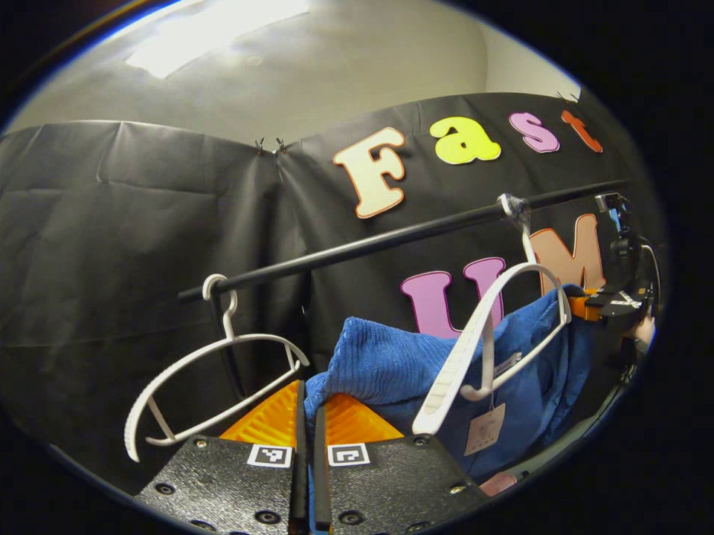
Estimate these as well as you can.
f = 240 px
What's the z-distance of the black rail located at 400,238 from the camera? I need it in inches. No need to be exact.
9 in
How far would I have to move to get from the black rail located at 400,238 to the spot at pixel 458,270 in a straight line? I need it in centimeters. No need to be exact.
47 cm
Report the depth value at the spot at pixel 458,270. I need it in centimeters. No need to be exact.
62 cm
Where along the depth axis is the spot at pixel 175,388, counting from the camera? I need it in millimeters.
303 mm
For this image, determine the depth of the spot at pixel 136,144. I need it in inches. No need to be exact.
13 in
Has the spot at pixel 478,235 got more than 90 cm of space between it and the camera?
nope
